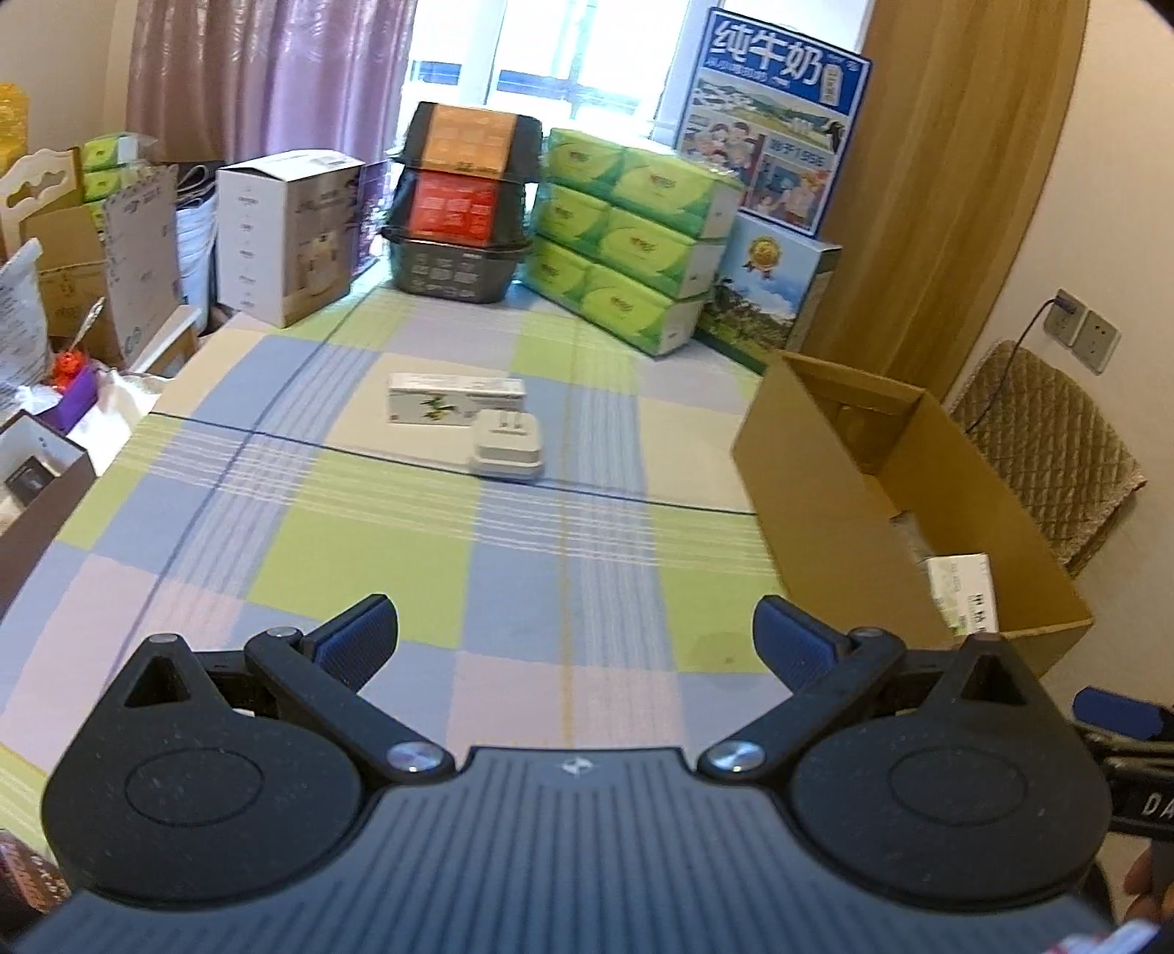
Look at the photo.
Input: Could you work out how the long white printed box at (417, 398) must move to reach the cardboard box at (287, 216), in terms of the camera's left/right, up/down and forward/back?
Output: left: 16.5cm, up: 20.5cm, forward: 0.3cm
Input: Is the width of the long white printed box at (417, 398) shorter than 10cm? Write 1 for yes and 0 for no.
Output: 1
